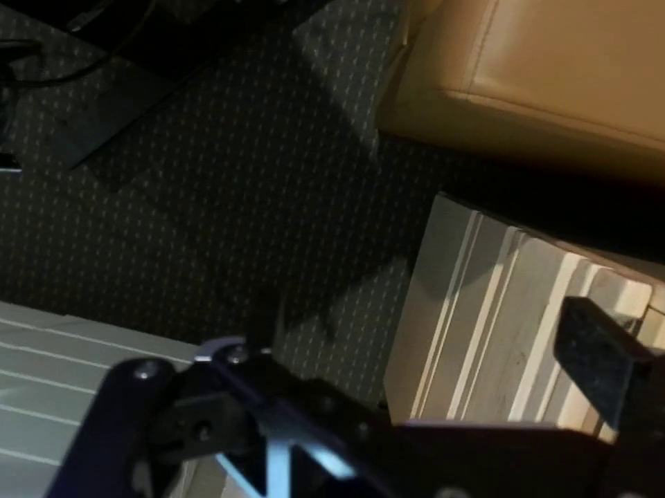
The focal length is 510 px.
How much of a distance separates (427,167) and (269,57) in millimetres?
384

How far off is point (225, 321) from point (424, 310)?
18.78 inches

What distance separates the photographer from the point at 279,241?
1074mm

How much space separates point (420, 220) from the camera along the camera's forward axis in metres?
1.058

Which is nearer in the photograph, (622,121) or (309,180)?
(622,121)

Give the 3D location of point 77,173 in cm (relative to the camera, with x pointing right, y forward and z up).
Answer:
(-52.8, 105.2, 15.6)

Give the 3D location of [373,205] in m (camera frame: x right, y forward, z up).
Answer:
(0.085, 1.054, 0.091)

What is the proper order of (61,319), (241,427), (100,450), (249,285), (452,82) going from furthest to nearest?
(249,285)
(61,319)
(452,82)
(241,427)
(100,450)

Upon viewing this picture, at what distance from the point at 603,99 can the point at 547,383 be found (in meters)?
0.216

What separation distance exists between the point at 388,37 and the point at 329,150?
9.64 inches

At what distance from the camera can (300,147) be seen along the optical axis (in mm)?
1035

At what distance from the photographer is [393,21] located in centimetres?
98.2

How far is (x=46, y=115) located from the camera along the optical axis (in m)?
1.030

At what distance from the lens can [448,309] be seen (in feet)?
2.296

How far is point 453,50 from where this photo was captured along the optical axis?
0.358 metres

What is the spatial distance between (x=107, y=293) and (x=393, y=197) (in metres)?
0.648

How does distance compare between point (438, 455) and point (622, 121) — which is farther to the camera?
point (622, 121)

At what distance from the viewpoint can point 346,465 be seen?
79mm

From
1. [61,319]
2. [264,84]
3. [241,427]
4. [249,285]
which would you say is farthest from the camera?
[249,285]

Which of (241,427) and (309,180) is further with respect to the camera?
(309,180)

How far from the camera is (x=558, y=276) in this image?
415 mm

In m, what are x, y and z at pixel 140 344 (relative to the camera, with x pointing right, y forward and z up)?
(-0.338, 0.897, -0.170)

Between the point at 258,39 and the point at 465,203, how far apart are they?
1.721 feet
